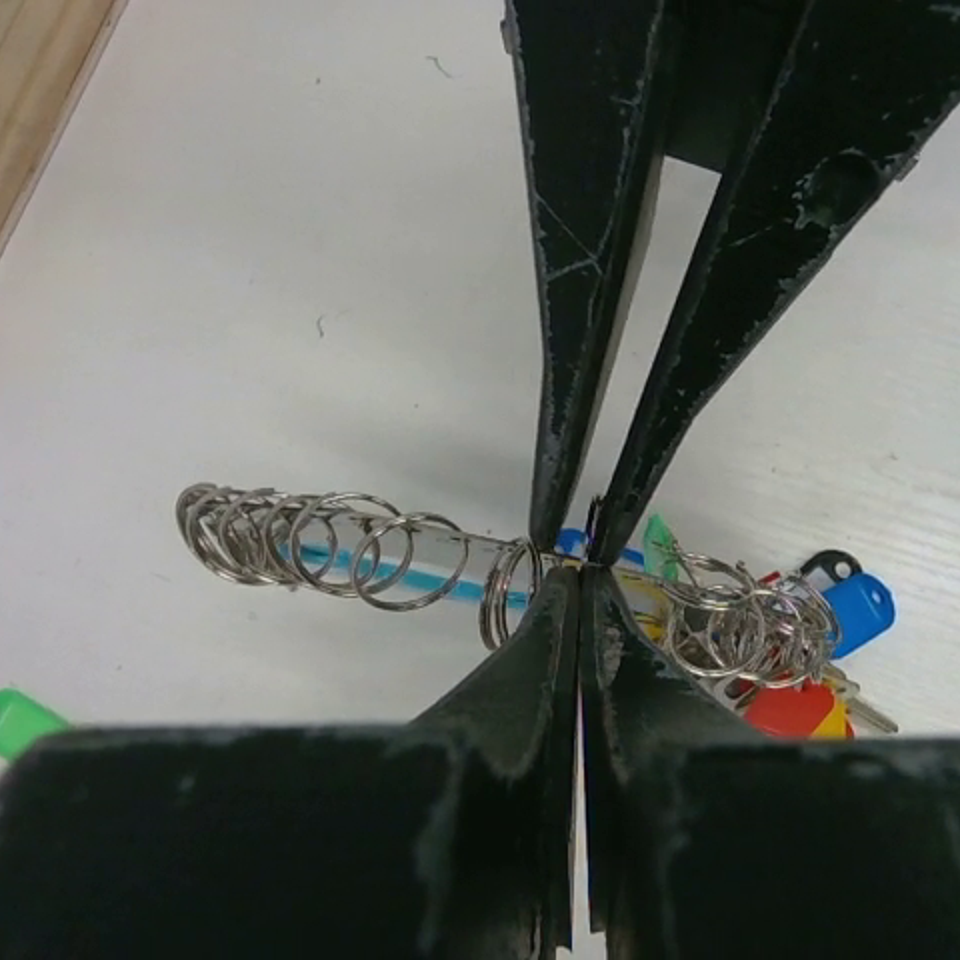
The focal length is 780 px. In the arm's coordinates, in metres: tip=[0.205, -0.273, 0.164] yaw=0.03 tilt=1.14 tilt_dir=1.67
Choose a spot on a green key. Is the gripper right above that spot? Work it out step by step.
Green key: pixel (13, 719)
Going straight down, the gripper lands at: (639, 630)
Error right in the picture ≈ -0.247 m
Error up in the picture ≈ -0.033 m
Picture right, in the arm's axes = (cos(yaw), sin(yaw)) = (cos(0.03), sin(0.03)) = (1.000, 0.030)
Picture up, in the arm's axes = (-sin(yaw), cos(yaw)) = (-0.030, 1.000)
Move = error right × picture right + error up × picture up = -0.247 × (1.000, 0.030) + (-0.033) × (-0.030, 1.000) = (-0.246, -0.040) m
New position = tip + move = (0.205, -0.273) + (-0.246, -0.040) = (-0.041, -0.313) m
Length of the move = √((-0.246)² + (-0.040)²) = 0.249 m
Lined up (within 0.02 m)? 0.249 ≥ 0.02, so no
